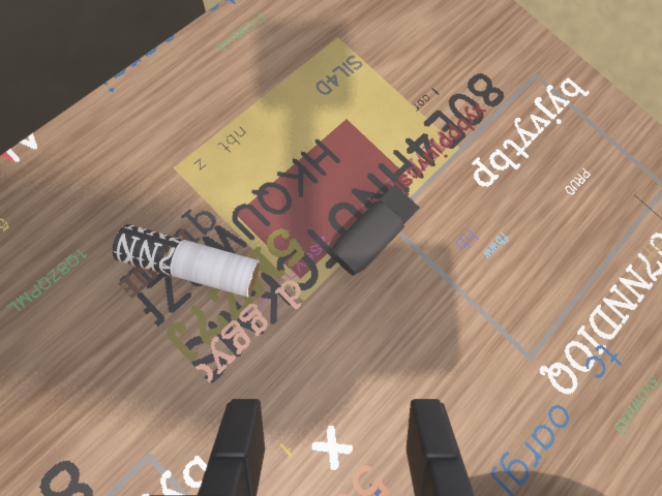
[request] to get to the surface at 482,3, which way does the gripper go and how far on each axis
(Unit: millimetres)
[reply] 94 mm to the right, 138 mm up, 210 mm forward.
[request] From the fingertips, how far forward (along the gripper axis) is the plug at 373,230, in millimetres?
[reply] 97 mm.
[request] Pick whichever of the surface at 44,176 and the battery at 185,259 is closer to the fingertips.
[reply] The battery at 185,259.
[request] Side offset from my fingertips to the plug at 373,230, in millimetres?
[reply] 19 mm to the right.
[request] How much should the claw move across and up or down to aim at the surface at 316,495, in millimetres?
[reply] 8 mm to the left, 80 mm down.
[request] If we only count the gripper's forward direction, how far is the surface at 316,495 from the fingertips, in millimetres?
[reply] 33 mm.
